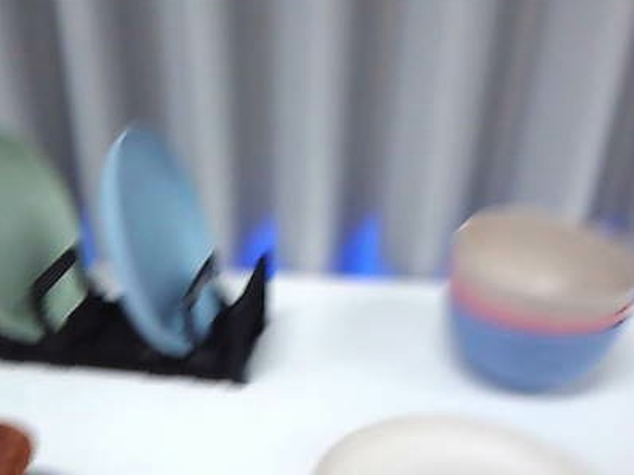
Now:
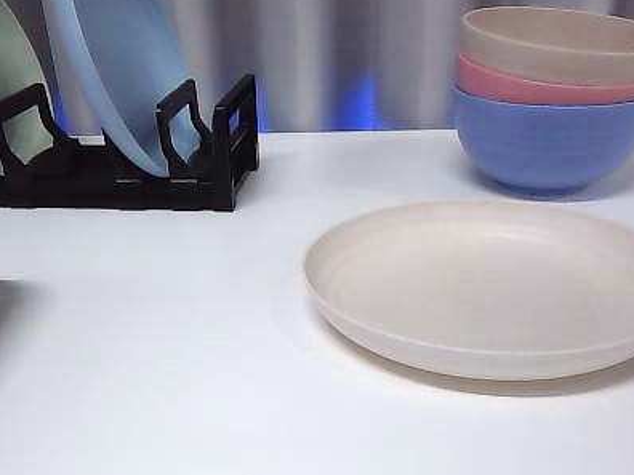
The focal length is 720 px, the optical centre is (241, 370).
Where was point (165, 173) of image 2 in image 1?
[185, 351]
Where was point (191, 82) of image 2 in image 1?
[212, 257]
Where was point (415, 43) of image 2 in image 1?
[413, 209]
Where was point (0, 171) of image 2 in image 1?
[36, 338]
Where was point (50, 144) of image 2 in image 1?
[78, 302]
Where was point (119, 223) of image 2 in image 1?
[143, 393]
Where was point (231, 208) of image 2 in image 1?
[243, 380]
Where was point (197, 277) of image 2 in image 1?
[215, 473]
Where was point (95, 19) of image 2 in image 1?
[128, 214]
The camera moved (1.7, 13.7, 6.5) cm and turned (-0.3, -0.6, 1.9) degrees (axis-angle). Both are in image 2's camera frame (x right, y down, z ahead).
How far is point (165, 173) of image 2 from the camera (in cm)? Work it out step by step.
Match in image 1: (185, 351)
Lens distortion: small
Without the rotation = (185, 351) rotated by (0.3, 0.6, -1.9) degrees = (192, 349)
Disparity in y = 349 - 173 = 176 px
Pixels from centre = 349 - 370 = -21 px
Depth = (focal length * move down - pixels from centre * move ahead) / disparity = (720 * 13.7 - (-21) * 6.5) / 176 = (9864 - (-136.5)) / 176 = 10000.5 / 176 = 56.8 cm
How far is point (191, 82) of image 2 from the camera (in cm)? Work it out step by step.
Match in image 1: (212, 257)
Lens distortion: small
Without the rotation = (212, 257) rotated by (0.3, 0.6, -1.9) degrees = (216, 254)
Disparity in y = 254 - 82 = 172 px
Pixels from centre = 254 - 370 = -116 px
Depth = (focal length * move down - pixels from centre * move ahead) / disparity = (720 * 13.7 - (-116) * 6.5) / 172 = (9864 - (-754)) / 172 = 10618 / 172 = 61.7 cm
